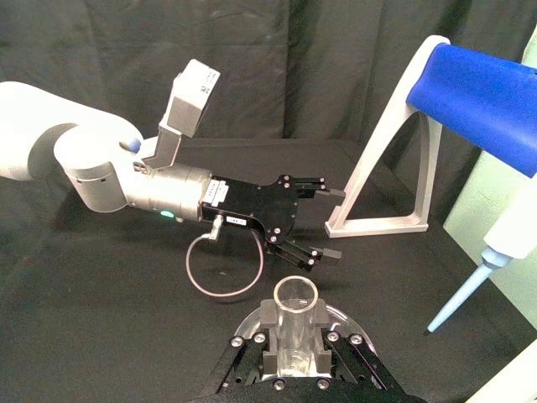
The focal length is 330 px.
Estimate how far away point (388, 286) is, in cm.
43.2
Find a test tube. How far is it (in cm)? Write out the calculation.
Location: (295, 293)
Opposite edges: (276, 326), (314, 326)
Span in the image = 314 − 276 = 38 px
Physical span ≈ 1.6 cm
Distance = focal length × physical span / span in the image = 330 × 1.6 / 38 = 13.9 cm
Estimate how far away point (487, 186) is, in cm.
80.1
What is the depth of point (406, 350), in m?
0.36
